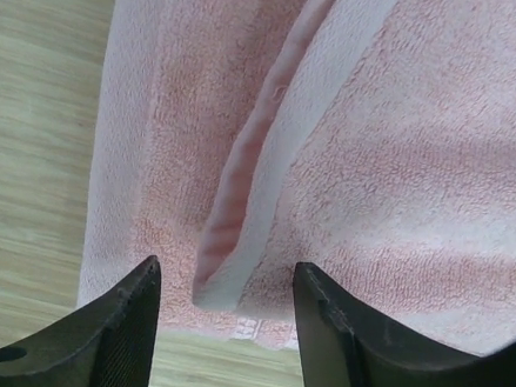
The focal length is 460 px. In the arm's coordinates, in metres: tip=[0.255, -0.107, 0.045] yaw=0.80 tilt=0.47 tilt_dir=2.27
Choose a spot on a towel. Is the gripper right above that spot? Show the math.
Towel: at (387, 114)
Going straight down, the gripper lands at: (229, 255)
Gap right in the picture ≈ 0.053 m
Gap up in the picture ≈ 0.046 m
Picture right, in the arm's axes = (cos(yaw), sin(yaw)) = (cos(0.80), sin(0.80)) = (0.697, 0.717)
Picture up, in the arm's axes = (-sin(yaw), cos(yaw)) = (-0.717, 0.697)
Move = gap right · picture right + gap up · picture up = 0.053 · (0.697, 0.717) + 0.046 · (-0.717, 0.697) = (0.004, 0.070) m
New position = tip + move = (0.255, -0.107) + (0.004, 0.070) = (0.259, -0.037) m
Distance to move = √(0.004² + 0.070²) = 0.070 m
Lined up (within 0.02 m)? 0.070 ≥ 0.02, so no
